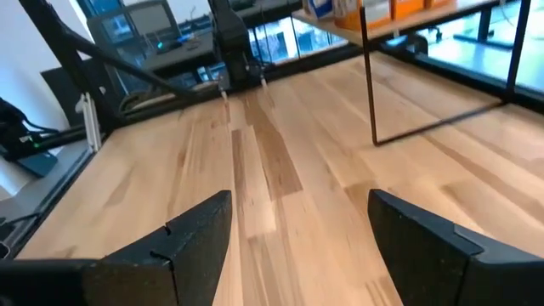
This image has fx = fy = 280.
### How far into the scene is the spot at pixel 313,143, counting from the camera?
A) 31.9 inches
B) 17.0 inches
B

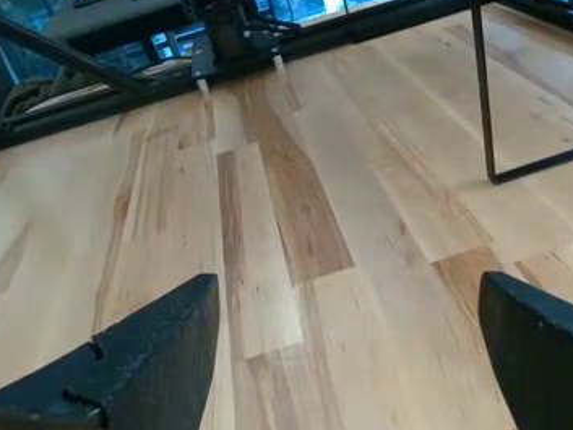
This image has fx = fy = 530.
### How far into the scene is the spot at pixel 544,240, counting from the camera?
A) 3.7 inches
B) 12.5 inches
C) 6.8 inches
B

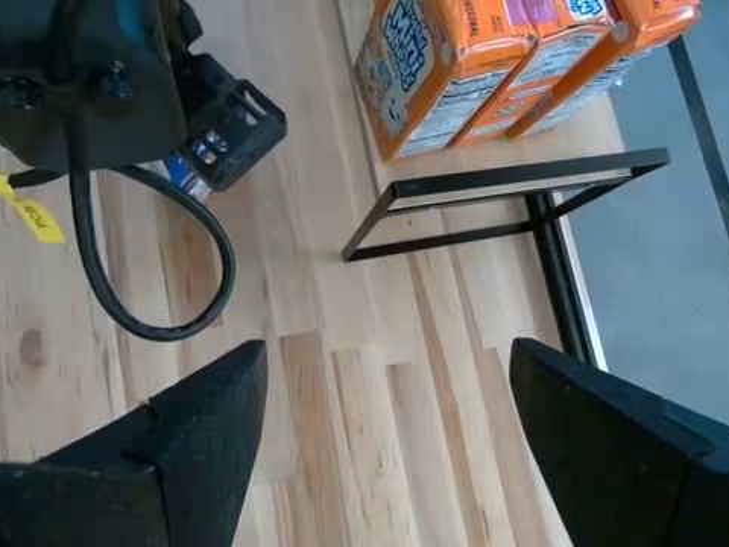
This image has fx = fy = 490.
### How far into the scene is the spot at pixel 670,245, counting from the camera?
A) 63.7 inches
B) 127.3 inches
A

